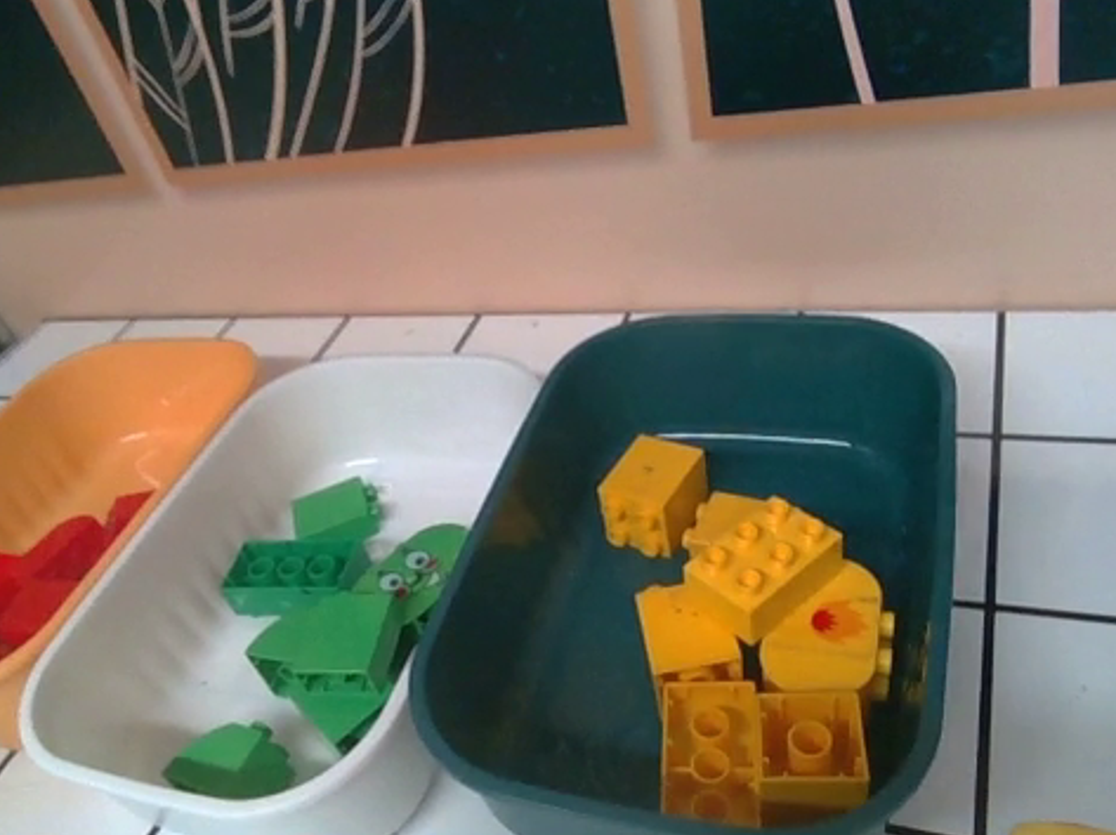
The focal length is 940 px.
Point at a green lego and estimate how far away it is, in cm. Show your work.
Location: (232, 760)
Endpoints: (173, 760), (289, 760)
Apparent size = 289 - 173 = 116 px
Actual size ~ 4.3 cm
Depth = focal length * actual size / apparent size = 940 * 4.3 / 116 = 34.8 cm
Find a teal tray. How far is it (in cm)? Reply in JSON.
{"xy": [829, 413], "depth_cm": 41.4}
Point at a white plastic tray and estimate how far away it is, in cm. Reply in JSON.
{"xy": [147, 671], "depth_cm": 41.0}
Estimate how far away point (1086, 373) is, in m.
0.426
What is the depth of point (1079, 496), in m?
0.380
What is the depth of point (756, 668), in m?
0.348
